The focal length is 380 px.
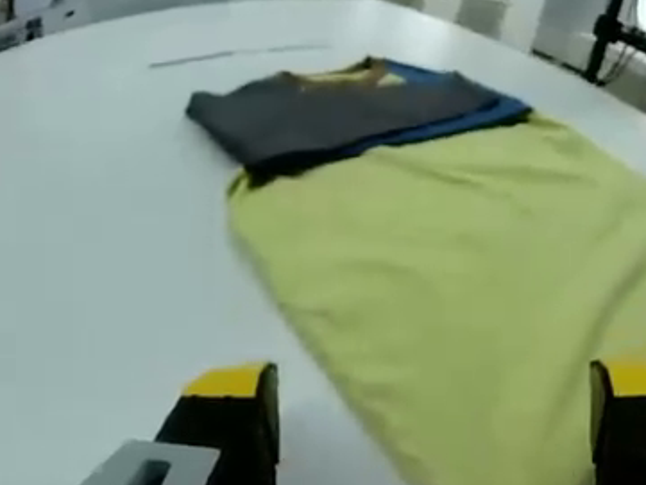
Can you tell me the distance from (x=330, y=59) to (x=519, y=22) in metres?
4.073

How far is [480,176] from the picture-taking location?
0.268 m

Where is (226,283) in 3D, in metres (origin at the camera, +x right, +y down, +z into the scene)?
(-0.052, 0.022, 0.197)

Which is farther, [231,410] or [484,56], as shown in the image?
[484,56]

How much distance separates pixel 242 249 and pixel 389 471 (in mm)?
137

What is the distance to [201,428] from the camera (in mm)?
83

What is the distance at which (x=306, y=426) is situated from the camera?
14.3 cm

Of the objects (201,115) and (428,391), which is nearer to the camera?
(428,391)

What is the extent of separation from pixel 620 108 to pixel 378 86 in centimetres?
43.3

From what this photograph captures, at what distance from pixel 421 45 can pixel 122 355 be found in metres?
0.652

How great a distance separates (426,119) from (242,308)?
0.250m

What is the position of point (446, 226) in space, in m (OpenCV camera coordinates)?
(0.076, -0.010, 0.227)

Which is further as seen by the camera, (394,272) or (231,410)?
(394,272)

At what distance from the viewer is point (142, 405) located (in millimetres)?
144

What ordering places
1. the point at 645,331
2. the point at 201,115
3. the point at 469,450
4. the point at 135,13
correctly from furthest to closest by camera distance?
1. the point at 135,13
2. the point at 201,115
3. the point at 645,331
4. the point at 469,450

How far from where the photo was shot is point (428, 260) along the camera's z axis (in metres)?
0.206

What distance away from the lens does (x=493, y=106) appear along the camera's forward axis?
362 millimetres

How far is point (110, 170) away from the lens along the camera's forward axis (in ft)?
0.883

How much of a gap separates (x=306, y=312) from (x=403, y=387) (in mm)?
57

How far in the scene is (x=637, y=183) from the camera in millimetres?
276

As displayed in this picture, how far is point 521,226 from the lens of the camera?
0.229 metres

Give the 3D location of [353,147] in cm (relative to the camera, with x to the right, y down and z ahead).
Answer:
(2.2, -7.2, 28.4)

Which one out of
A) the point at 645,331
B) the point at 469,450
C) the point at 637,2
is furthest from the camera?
the point at 637,2
